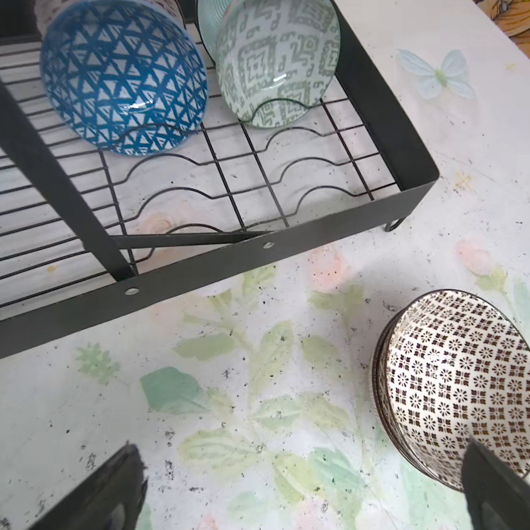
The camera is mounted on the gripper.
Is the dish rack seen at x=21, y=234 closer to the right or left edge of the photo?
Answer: left
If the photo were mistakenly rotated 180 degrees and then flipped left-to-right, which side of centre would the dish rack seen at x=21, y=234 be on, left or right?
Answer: left
